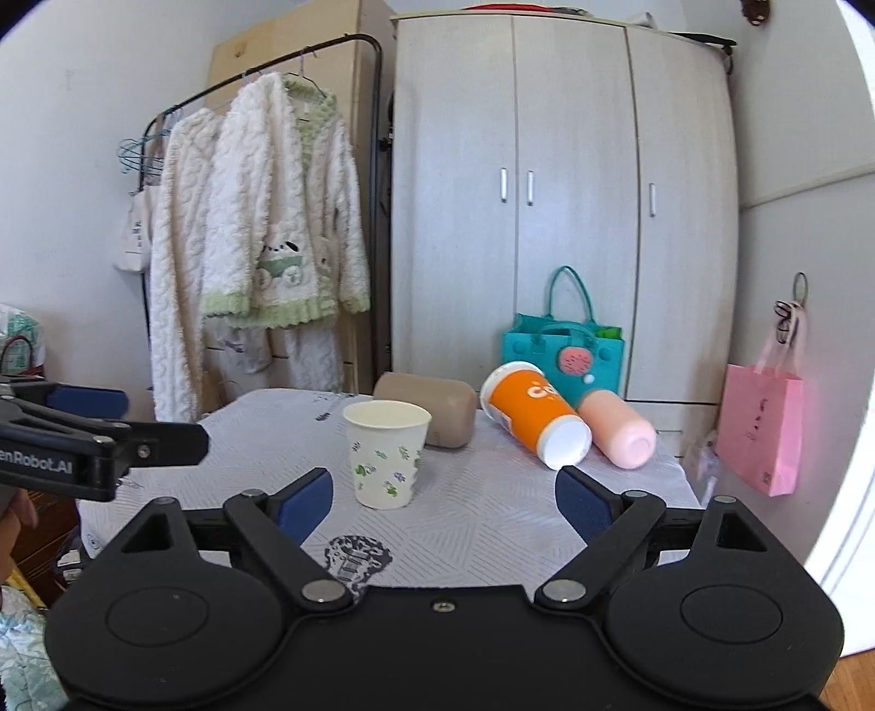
Query: Is the white paper cup's width bigger than 9.4 centimeters?
Result: no
Query: How big is the white paper cup along its longest side in cm?
Result: 9.7 centimeters
Query: The wardrobe at (551, 141) or the white paper cup, farther from camera?
Result: the wardrobe
Query: Which lies at the greater depth: the teal bag or the pink bottle?
Result: the teal bag
Query: Checking: how far is the pink bottle at (624, 435) from the white paper cup at (387, 433) in cm?
Result: 24.4 centimeters
